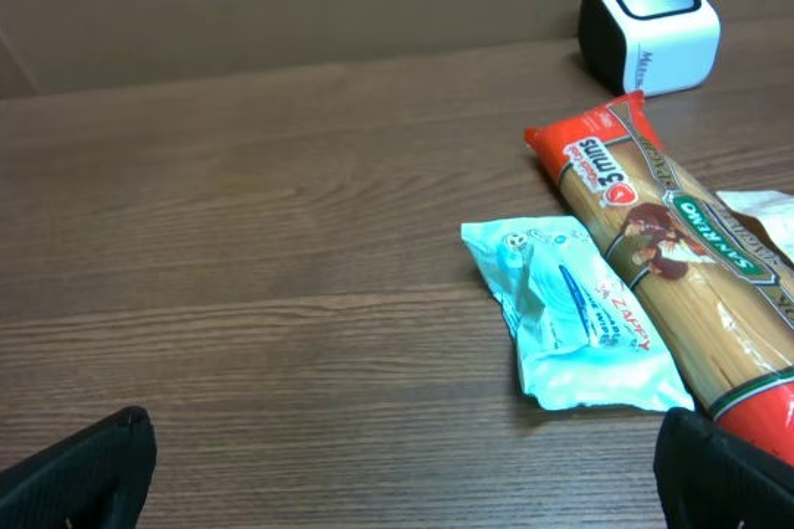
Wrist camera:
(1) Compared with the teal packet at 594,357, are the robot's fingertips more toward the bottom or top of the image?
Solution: Bottom.
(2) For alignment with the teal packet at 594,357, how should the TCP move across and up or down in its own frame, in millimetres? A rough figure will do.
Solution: 98 mm to the right, 71 mm down.
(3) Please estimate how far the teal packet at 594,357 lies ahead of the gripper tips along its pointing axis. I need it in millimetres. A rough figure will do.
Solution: About 120 mm.
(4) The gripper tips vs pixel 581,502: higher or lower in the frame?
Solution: Higher.
